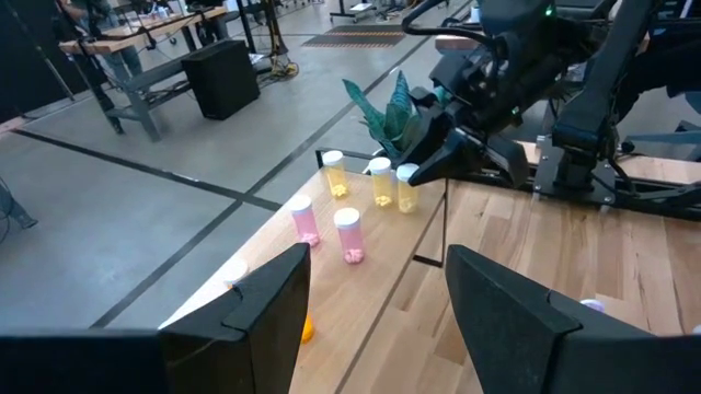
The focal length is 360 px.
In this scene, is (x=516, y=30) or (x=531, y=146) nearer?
(x=516, y=30)

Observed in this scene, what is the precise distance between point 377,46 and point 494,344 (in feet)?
15.743

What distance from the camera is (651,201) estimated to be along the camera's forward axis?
1.890 feet

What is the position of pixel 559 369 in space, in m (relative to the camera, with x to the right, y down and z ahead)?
(0.035, 0.029, 0.059)

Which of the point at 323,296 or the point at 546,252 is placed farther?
the point at 546,252

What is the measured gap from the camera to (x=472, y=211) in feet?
2.136

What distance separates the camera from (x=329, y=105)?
3272 mm

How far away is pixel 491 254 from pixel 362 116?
8.384 ft

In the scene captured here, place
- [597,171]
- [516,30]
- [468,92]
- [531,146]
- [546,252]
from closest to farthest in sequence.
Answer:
[516,30] → [468,92] → [546,252] → [597,171] → [531,146]

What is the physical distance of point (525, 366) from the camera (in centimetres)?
6.8

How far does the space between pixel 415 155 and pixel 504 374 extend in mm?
367

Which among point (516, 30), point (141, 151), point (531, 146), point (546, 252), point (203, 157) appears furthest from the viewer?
point (141, 151)

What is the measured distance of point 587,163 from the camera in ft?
1.950

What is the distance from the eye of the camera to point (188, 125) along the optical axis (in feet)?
10.871

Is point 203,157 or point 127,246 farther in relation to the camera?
point 203,157

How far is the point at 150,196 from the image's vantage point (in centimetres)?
244.2

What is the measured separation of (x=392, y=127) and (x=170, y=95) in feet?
10.828

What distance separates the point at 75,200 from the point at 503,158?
10.021ft

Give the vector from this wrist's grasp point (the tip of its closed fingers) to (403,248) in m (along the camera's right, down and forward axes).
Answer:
(0.047, 0.036, 0.291)

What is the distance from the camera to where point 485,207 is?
25.86 inches

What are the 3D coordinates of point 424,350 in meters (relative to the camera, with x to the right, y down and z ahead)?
(0.093, 0.195, 0.457)

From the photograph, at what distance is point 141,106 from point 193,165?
86.2cm

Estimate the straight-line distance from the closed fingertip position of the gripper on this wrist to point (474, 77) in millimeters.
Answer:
321

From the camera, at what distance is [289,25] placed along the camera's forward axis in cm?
578.4

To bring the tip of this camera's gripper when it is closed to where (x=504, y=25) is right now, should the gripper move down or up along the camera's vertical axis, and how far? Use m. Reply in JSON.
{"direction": "up", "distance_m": 0.188}

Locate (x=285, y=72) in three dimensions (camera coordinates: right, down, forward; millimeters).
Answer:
(-766, -1448, 4028)

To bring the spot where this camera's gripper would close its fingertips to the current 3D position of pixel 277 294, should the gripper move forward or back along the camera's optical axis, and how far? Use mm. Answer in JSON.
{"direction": "back", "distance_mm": 38}
